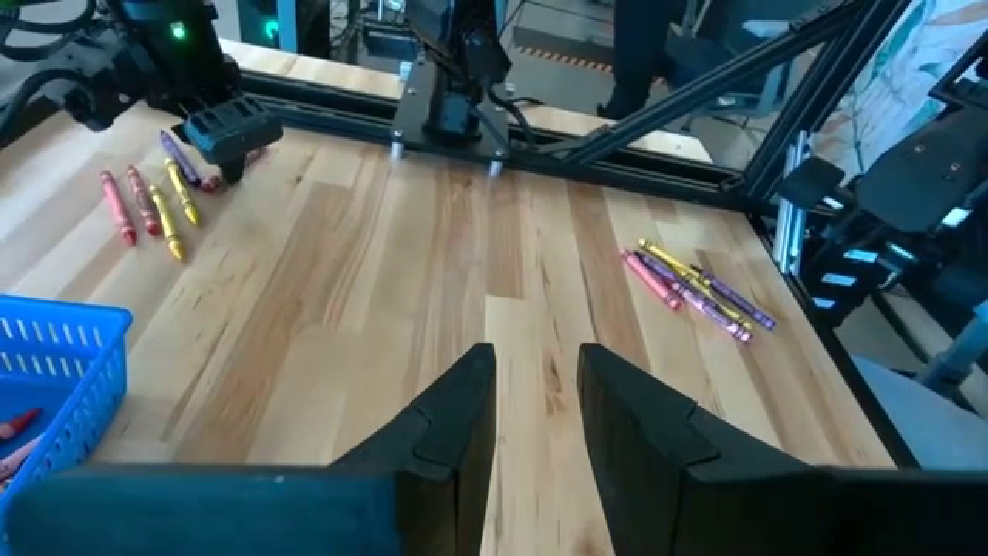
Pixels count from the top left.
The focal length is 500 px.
With the blue basket located at <64, 339> and the yellow crayon located at <190, 209> compared, the object at the smaller distance from the fingertips is the blue basket.
Relative to the red crayon located at <111, 190>, the gripper is on the right.
The red crayon located at <111, 190> is the target; the vertical direction the blue basket located at <64, 339> needs to travel in the image is up.
Judged by distance to the camera, the blue basket located at <64, 339> versus the red crayon located at <111, 190> is closer.
